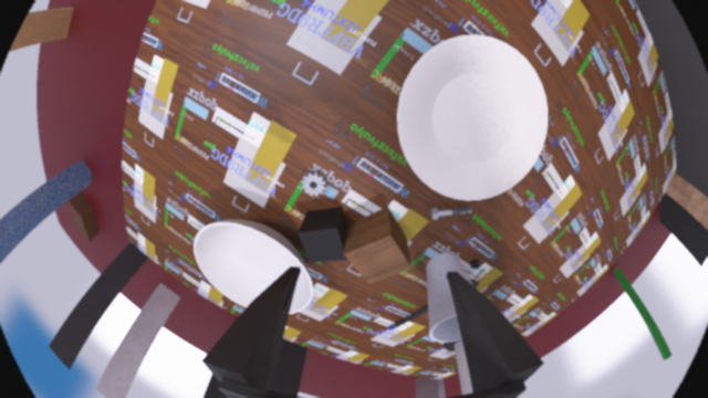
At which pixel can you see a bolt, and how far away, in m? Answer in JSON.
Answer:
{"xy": [448, 211], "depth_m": 0.247}

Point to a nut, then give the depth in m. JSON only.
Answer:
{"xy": [475, 263], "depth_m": 0.287}

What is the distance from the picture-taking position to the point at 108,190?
50.07 inches

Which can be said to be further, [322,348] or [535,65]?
[322,348]

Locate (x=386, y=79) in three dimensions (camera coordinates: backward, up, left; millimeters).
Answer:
(-194, 110, -30)

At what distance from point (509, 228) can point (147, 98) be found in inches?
20.42

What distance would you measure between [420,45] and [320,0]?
4.04 inches

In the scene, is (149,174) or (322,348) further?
(322,348)

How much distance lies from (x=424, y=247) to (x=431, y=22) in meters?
0.255

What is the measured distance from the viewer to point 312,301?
360 millimetres

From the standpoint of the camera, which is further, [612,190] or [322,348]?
[322,348]

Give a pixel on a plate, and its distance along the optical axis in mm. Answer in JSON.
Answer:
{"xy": [471, 117], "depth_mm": 199}

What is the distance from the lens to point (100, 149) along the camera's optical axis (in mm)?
1075

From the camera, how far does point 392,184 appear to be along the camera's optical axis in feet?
0.806

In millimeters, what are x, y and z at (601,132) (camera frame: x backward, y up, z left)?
(-179, 91, -337)

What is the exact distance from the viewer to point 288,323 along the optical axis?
0.409m

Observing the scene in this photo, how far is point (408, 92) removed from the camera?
0.180 meters

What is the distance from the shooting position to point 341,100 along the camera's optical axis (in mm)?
207

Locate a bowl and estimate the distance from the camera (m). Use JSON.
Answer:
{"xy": [249, 261], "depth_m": 0.320}

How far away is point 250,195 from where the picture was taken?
10.47 inches

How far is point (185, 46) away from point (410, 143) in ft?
0.902

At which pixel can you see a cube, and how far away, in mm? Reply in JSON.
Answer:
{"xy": [377, 245], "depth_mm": 222}

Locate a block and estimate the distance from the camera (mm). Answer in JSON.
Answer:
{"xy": [324, 234], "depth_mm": 232}
